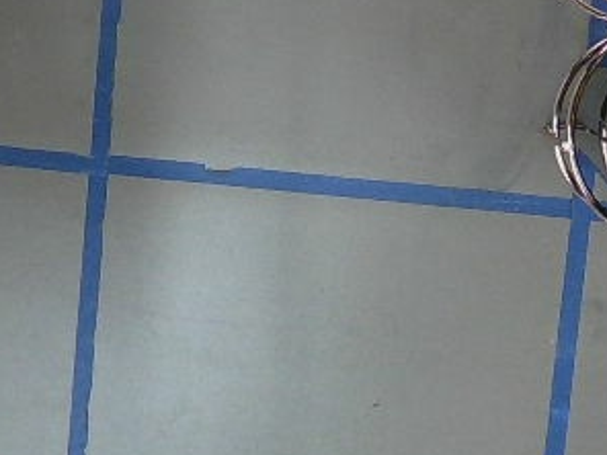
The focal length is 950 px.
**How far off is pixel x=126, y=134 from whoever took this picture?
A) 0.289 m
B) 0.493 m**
B)

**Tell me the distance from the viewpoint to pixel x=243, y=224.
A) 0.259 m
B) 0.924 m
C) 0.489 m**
C)

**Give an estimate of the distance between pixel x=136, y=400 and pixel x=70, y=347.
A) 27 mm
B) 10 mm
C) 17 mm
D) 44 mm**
D)

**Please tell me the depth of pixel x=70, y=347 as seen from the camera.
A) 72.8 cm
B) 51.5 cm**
B)

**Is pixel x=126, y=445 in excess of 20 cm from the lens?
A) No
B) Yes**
B)

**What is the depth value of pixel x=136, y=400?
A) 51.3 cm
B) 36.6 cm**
A)

